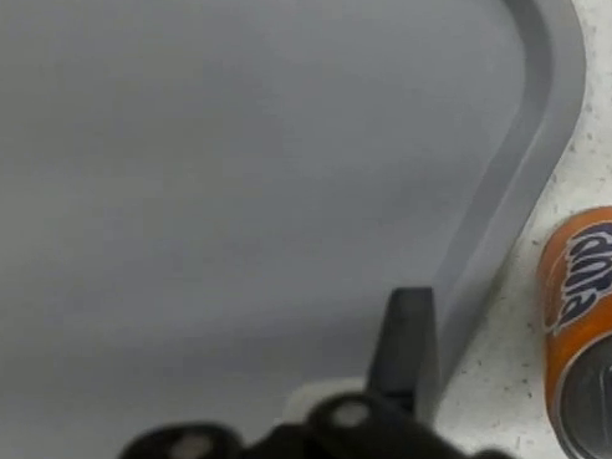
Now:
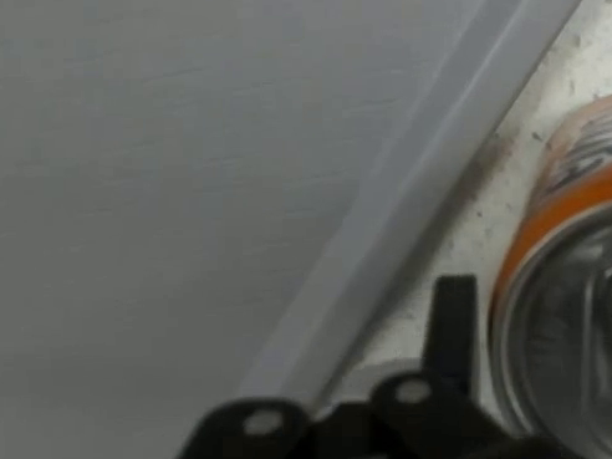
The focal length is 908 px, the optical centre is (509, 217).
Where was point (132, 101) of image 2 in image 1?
[253, 259]
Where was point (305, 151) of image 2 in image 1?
[379, 275]
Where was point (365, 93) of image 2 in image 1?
[415, 232]
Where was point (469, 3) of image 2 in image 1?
[479, 165]
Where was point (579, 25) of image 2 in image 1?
[554, 168]
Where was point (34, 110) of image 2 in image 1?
[183, 274]
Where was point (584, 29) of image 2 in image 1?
[557, 170]
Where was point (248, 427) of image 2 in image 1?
on the gripper
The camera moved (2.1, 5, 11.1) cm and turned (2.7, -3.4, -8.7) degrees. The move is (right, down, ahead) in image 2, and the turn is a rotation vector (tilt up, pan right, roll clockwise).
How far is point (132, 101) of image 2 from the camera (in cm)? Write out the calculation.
In image 1: (253, 259)
Lens distortion: small
With the camera's turn undone = (253, 259) rotated by (-2.7, 3.4, 8.7) degrees = (303, 266)
Shift in x = 303 - 132 = 171 px
Pixels from centre = 303 - 509 = -206 px
Depth = (focal length * move right - pixels from centre * move ahead) / shift = (908 * 2.1 - (-206) * 11.1) / 171 = (1906.8 - (-2286.6)) / 171 = 4193.4 / 171 = 24.5 cm
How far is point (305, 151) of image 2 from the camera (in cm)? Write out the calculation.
In image 1: (379, 275)
Lens distortion: small
With the camera's turn undone = (379, 275) rotated by (-2.7, 3.4, 8.7) degrees = (423, 301)
Shift in y = 301 - 151 = 150 px
Pixels from centre = 301 - 217 = 84 px
Depth = (focal length * move down - pixels from centre * move ahead) / shift = (908 * 5 - 84 * 11.1) / 150 = (4540 - 932.4) / 150 = 3607.6 / 150 = 24.1 cm
